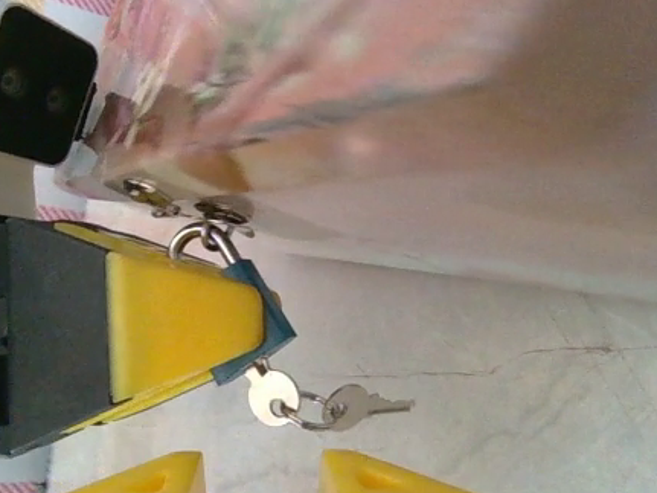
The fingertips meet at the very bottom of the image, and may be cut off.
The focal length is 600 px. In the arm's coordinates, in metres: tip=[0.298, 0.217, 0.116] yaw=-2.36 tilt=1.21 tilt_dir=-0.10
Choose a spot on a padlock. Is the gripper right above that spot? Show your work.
Padlock: at (267, 321)
Going straight down, the gripper lands at: (642, 474)
Gap right in the picture ≈ -0.039 m
Gap up in the picture ≈ 0.037 m
Picture right, in the arm's axes = (cos(yaw), sin(yaw)) = (cos(-2.36), sin(-2.36)) = (-0.710, -0.704)
Picture up, in the arm's axes = (-sin(yaw), cos(yaw)) = (0.704, -0.710)
Move = gap right * picture right + gap up * picture up = -0.039 * (-0.710, -0.704) + 0.037 * (0.704, -0.710) = (0.054, 0.001) m
Goal = tip + move = (0.298, 0.217) + (0.054, 0.001) = (0.352, 0.218) m
Length of the move = sqrt(0.054^2 + 0.001^2) = 0.054 m
Lined up (within 0.02 m)? 0.054 >= 0.02, so no
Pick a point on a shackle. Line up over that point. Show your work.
Shackle: at (208, 240)
Going straight down, the gripper lands at: (642, 474)
Gap right in the picture ≈ -0.048 m
Gap up in the picture ≈ 0.059 m
Picture right, in the arm's axes = (cos(yaw), sin(yaw)) = (cos(-2.36), sin(-2.36)) = (-0.710, -0.704)
Picture up, in the arm's axes = (-sin(yaw), cos(yaw)) = (0.704, -0.710)
Move = gap right * picture right + gap up * picture up = -0.048 * (-0.710, -0.704) + 0.059 * (0.704, -0.710) = (0.076, -0.008) m
Goal = tip + move = (0.298, 0.217) + (0.076, -0.008) = (0.374, 0.209) m
Length of the move = sqrt(0.076^2 + (-0.008)^2) = 0.076 m
Already lined up (within 0.02 m)? 0.076 >= 0.02, so no
